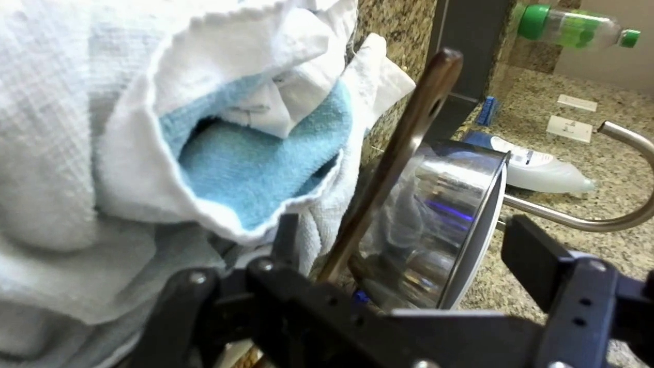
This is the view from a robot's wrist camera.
Tell me which of point [43, 126] and point [538, 274] is more distant from the lens.
point [538, 274]

Tell me which of point [48, 271] and point [86, 335] is more distant from the lens.
point [86, 335]

Tell me which of point [542, 321] and point [416, 334] is more distant from the lens.
point [542, 321]

Point [195, 131]: more than 40 cm from the lens or not? Answer yes or no.
No.

Next, the distance between point [86, 335] and point [195, 131]. Answer in centimetres.
10.0

